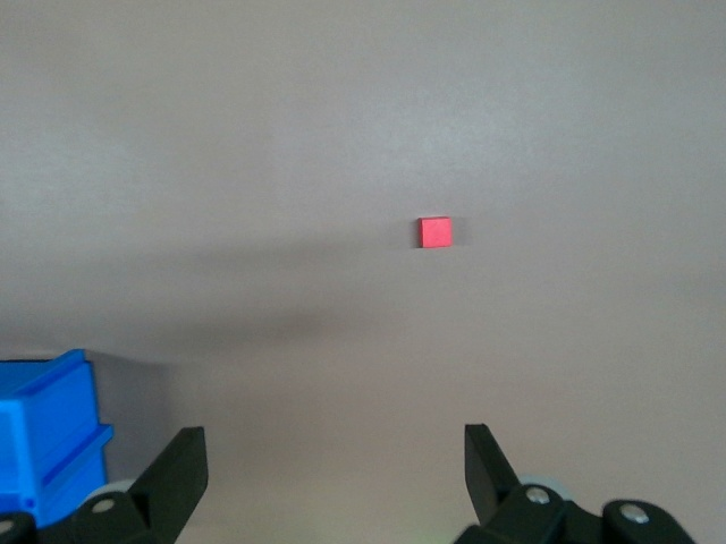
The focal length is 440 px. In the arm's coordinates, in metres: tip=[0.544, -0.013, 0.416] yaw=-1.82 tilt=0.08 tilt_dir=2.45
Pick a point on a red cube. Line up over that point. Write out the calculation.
Red cube: pixel (435, 227)
Going straight down, the gripper lands at: (364, 259)
Error right in the image: about 0.090 m
Error up in the image: about 0.043 m
Image right, in the arm's axes = (cos(yaw), sin(yaw)) = (cos(-1.82), sin(-1.82)) = (-0.247, -0.969)
Image up, in the arm's axes = (-sin(yaw), cos(yaw)) = (0.969, -0.247)
Move = error right * image right + error up * image up = 0.090 * (-0.247, -0.969) + 0.043 * (0.969, -0.247) = (0.019, -0.098) m
New position = tip + move = (0.544, -0.013) + (0.019, -0.098) = (0.563, -0.111) m
Length of the move = sqrt(0.019^2 + (-0.098)^2) = 0.100 m
Lined up before the move (within 0.02 m)? 0.100 >= 0.02, so no
